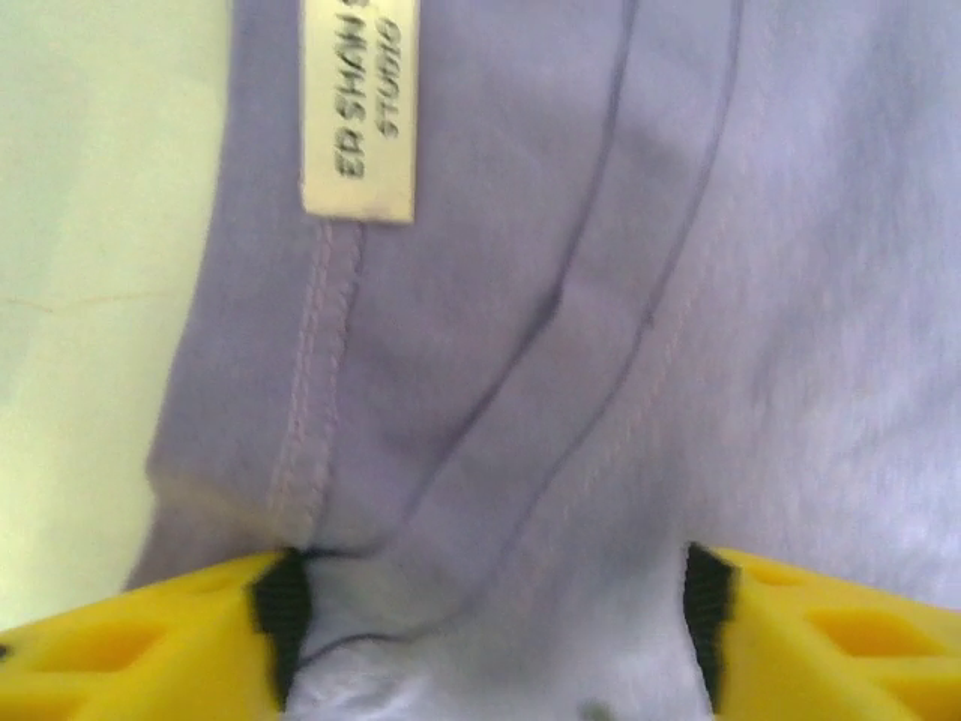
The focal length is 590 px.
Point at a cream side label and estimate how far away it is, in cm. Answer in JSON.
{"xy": [358, 105], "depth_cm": 8.8}
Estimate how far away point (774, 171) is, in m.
0.100
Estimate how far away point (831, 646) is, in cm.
6.1
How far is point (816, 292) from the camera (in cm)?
10.4
